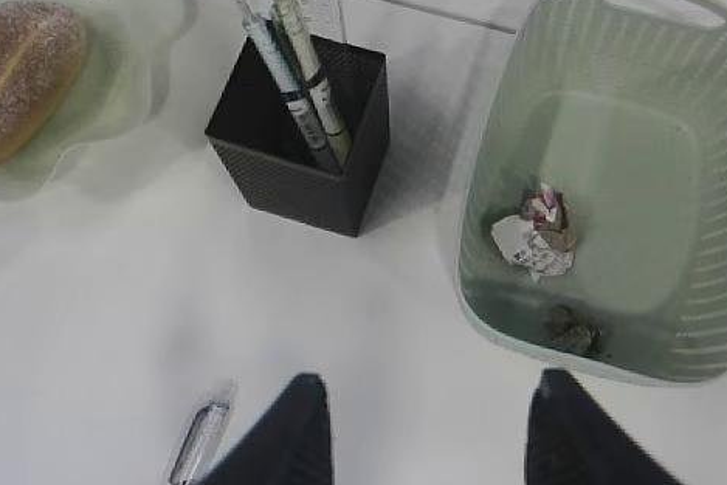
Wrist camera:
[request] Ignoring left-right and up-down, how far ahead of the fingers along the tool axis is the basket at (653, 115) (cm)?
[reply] ~37.8 centimeters
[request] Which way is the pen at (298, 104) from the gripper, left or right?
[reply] Left
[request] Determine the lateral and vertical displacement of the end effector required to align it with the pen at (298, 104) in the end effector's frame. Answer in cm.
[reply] 6.2 centimeters to the left / 3.4 centimeters down
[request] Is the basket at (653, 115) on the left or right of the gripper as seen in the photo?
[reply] Right
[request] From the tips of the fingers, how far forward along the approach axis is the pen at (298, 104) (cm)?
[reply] ~30.9 centimeters
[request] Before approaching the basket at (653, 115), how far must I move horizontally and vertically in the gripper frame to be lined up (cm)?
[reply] 15.6 centimeters to the right / 6.2 centimeters down
